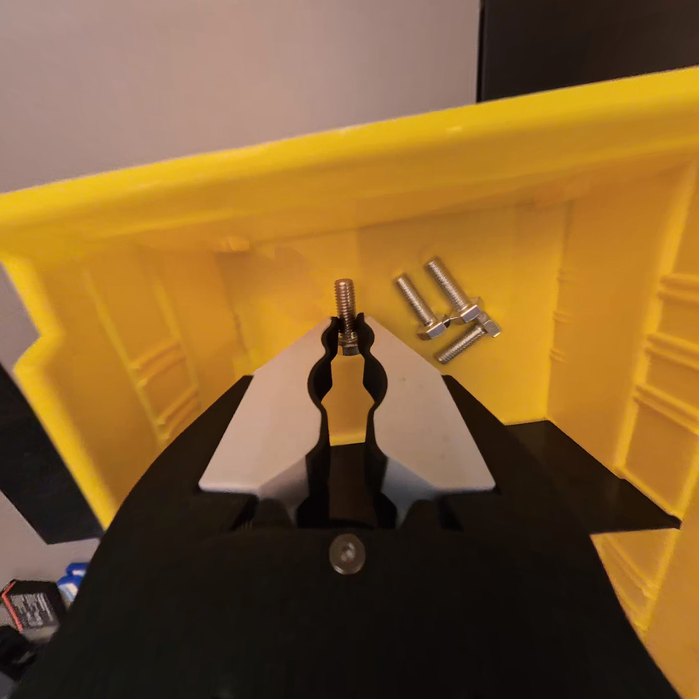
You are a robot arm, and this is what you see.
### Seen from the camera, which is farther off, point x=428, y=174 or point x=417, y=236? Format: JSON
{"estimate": "point x=417, y=236"}

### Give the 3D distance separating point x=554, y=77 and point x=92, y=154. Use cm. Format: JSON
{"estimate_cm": 22.4}

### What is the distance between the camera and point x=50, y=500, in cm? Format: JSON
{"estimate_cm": 24.7}

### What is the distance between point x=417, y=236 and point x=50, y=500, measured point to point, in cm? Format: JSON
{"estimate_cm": 35.5}

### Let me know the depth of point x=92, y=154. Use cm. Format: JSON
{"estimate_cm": 14.7}

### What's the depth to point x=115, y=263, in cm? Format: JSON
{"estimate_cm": 9.8}

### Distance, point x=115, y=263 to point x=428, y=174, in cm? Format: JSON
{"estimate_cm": 10.3}

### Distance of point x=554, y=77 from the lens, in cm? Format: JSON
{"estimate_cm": 13.3}

